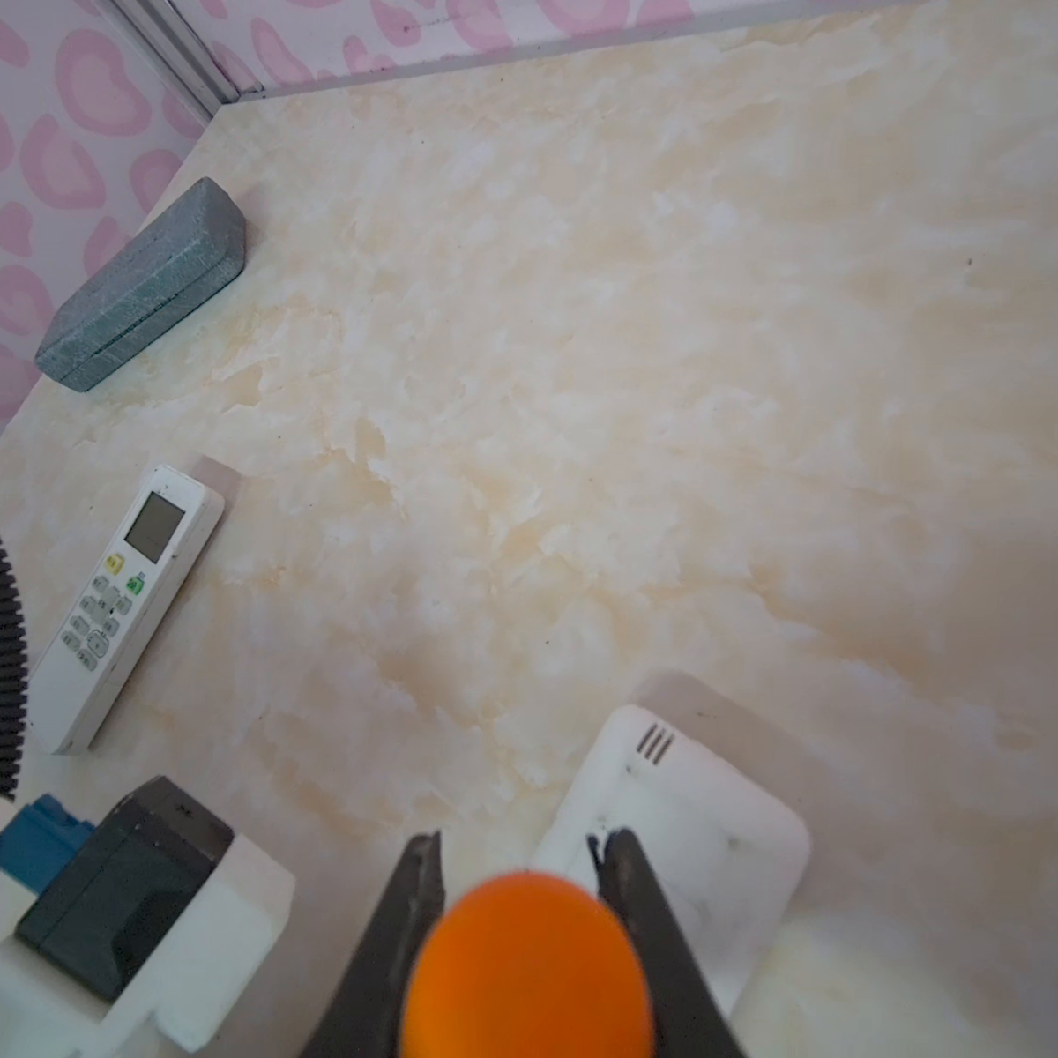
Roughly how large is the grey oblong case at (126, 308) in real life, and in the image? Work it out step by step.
Physical size ≈ 16.9 cm
Edge pixels: (50, 377), (239, 209)
Size in the image = √((239 - 50)² + (377 - 209)²) = 253 px
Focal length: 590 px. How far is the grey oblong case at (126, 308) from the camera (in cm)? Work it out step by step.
Distance = focal length × physical size / size in the image = 590 × 16.9 / 253 = 39.4 cm
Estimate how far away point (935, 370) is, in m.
0.172
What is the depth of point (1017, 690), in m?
0.138
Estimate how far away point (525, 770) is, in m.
0.182
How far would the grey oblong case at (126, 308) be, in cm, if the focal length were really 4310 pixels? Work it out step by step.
Distance = focal length × physical size / size in the image = 4310 × 16.9 / 253 = 287.9 cm
